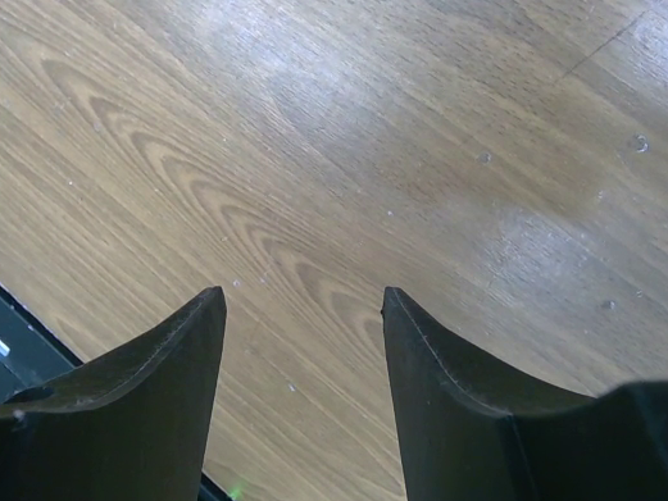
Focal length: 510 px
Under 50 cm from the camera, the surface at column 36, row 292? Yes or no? Yes.
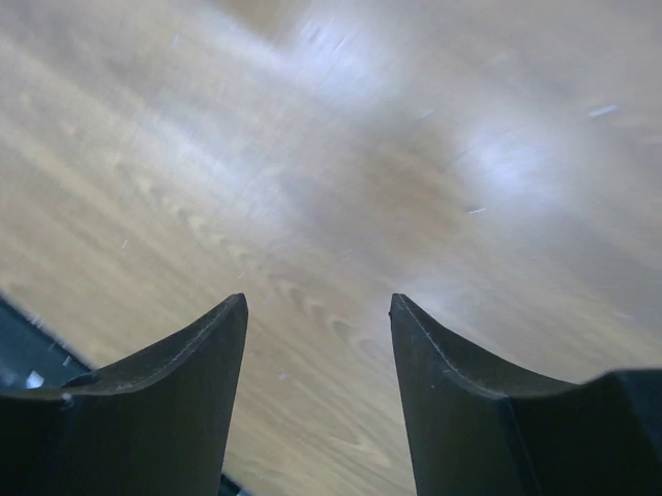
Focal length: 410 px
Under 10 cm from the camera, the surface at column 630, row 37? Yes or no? No.
